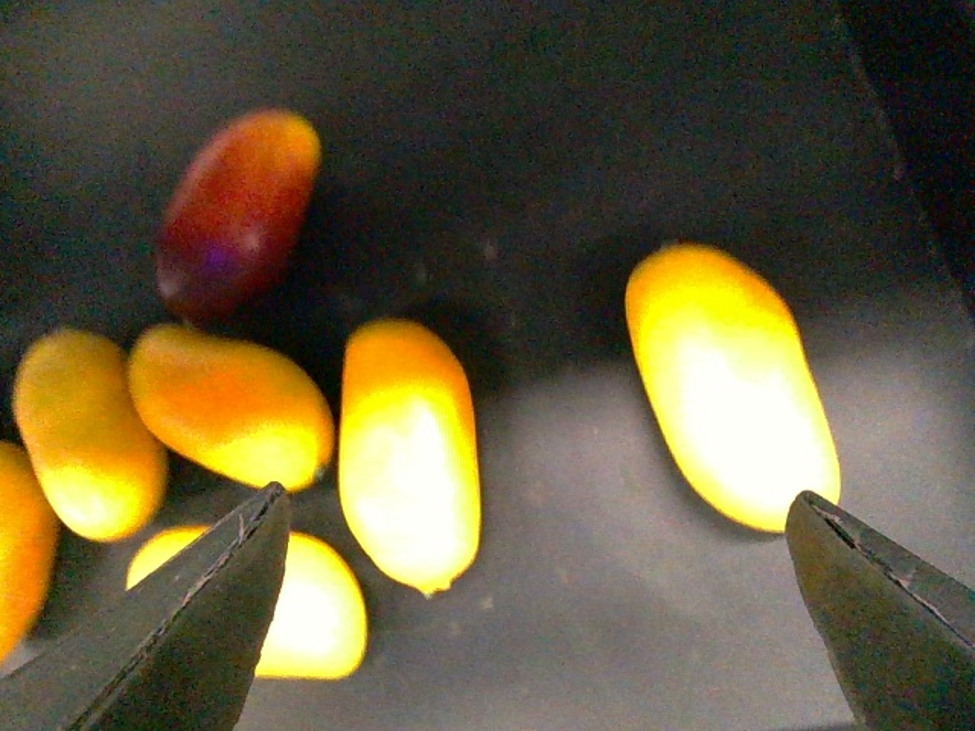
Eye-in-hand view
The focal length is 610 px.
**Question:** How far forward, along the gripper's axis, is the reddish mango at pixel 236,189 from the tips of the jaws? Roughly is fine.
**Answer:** ~23 cm

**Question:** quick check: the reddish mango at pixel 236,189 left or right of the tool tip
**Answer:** Left

